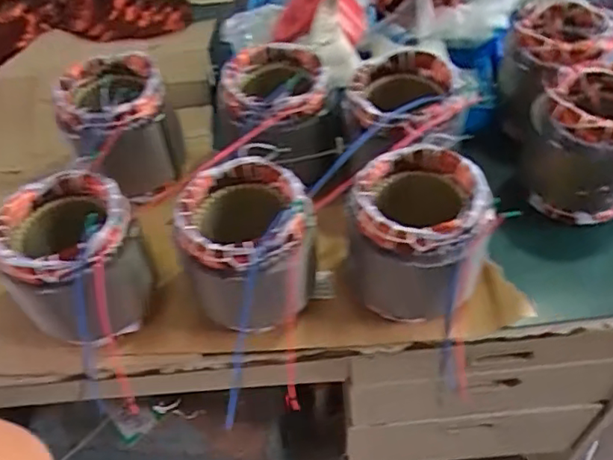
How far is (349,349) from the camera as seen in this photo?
707mm

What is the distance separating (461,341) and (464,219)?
0.182 meters

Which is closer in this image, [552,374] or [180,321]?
[180,321]

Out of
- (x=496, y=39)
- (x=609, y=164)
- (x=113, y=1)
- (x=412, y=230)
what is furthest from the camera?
(x=113, y=1)

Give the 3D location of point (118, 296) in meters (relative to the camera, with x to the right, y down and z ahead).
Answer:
(-0.212, 0.076, 0.653)

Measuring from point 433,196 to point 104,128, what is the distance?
1.389 feet

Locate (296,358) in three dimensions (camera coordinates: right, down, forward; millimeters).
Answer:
(-12, 158, 708)

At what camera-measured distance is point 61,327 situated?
26.96 inches

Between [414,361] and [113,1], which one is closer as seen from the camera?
[414,361]

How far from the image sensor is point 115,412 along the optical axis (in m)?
1.031

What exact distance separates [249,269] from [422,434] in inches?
23.01

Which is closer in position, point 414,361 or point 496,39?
point 414,361

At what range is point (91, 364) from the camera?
0.693 metres

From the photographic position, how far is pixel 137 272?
0.633 meters

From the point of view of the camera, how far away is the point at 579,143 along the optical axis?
0.695 metres

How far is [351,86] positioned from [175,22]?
21.23 inches

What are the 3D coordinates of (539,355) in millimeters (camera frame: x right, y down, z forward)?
(320, 173, 793)

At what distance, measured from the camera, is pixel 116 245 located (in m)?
0.621

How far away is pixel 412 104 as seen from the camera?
702 mm

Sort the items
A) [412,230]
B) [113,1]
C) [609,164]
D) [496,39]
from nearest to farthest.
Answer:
[412,230] → [609,164] → [496,39] → [113,1]

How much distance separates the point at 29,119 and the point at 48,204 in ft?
1.246

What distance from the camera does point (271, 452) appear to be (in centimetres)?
100.3

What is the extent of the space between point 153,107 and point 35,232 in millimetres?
228
